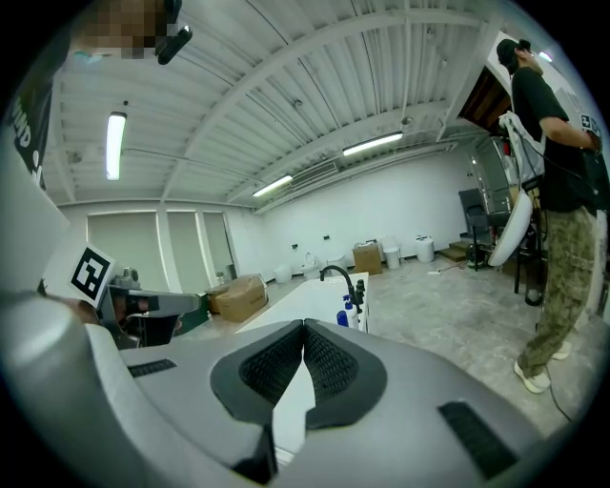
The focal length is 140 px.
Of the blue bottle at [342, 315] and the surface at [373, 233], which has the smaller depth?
the blue bottle at [342, 315]
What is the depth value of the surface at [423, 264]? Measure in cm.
~261.8 centimeters
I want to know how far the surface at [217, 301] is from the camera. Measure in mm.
~2288 millimeters
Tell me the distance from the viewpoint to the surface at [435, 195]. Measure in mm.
~2801 millimeters
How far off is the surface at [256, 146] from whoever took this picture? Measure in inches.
~87.6 inches
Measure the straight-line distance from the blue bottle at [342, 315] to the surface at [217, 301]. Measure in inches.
~103.6 inches
